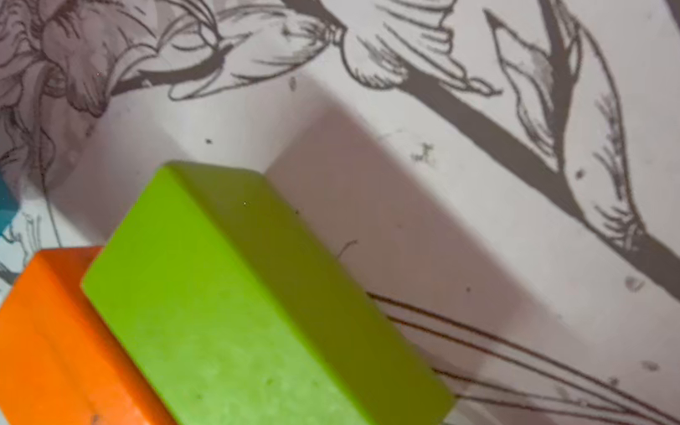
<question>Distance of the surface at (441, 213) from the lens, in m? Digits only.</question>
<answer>0.109</answer>
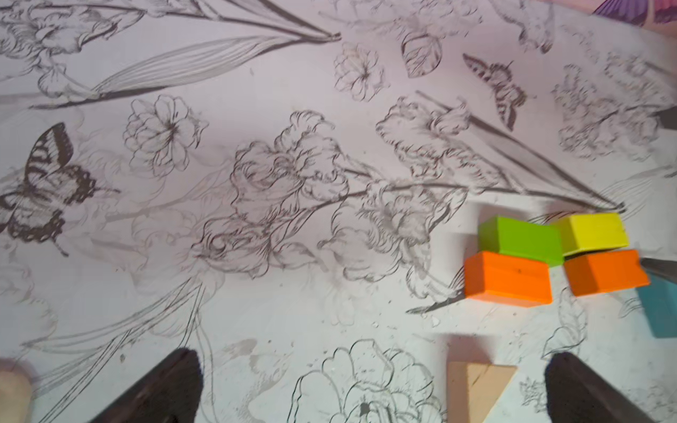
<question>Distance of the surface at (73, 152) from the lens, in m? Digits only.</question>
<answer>0.263</answer>
